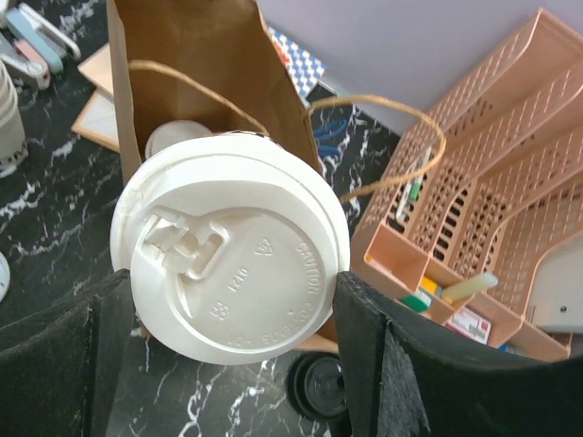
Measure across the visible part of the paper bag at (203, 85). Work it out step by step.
True span ≈ 12.7 cm
Edges: (113, 90), (290, 81)
Apparent span = √((290 - 113)² + (90 - 81)²) = 177 px
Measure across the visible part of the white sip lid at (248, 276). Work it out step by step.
True span ≈ 8.6 cm
Edges: (180, 143), (286, 351)
Apparent span = √((286 - 180)² + (351 - 143)²) = 233 px
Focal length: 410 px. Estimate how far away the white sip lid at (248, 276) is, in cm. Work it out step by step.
Depth = focal length · true span / apparent span = 410 · 8.6 / 233 = 15.1 cm
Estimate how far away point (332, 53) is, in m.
0.68
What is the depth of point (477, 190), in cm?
72.6
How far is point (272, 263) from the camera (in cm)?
14.4
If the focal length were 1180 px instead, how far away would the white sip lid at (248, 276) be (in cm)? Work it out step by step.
Depth = focal length · true span / apparent span = 1180 · 8.6 / 233 = 43.6 cm
